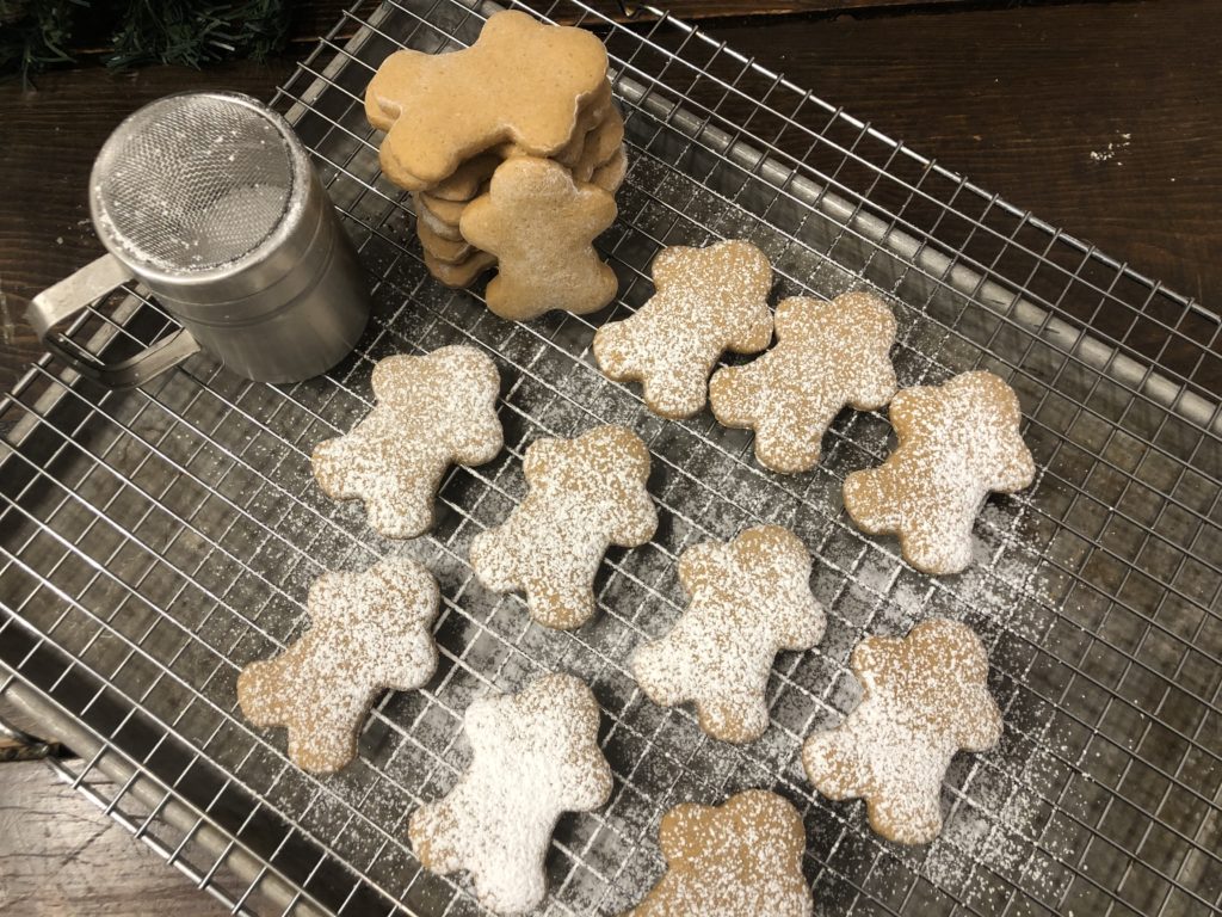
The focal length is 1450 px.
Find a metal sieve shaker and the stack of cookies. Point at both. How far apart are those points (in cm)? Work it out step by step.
Metal sieve shaker: pixel (216, 246), depth ≈ 43.5 cm
Stack of cookies: pixel (493, 134), depth ≈ 47.1 cm
Offset across the image ≈ 9.0 cm
Depth offset = 47.1 - 43.5 = 3.6 cm
Total distance = √(offset across the image² + depth offset²) = √(9.0² + 3.6²) = 9.7 cm
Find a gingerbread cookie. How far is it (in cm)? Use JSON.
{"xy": [486, 94], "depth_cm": 47.1}
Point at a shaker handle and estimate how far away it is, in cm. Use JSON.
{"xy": [76, 303], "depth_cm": 44.0}
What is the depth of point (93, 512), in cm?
50.6
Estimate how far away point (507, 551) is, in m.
0.49
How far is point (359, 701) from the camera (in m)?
0.48
